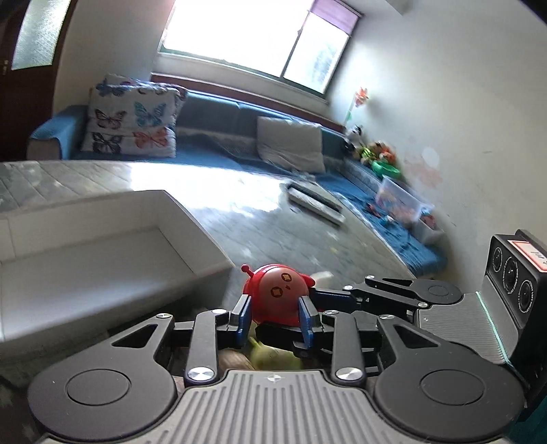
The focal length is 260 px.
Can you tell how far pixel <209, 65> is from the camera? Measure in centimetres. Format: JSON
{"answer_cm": 201.9}

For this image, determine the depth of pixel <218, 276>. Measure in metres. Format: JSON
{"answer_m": 0.251}

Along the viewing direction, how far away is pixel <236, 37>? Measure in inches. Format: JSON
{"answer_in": 80.2}

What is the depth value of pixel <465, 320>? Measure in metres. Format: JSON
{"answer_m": 0.130}

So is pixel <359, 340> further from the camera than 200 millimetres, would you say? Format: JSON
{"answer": false}

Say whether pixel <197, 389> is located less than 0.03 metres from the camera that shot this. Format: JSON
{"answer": false}

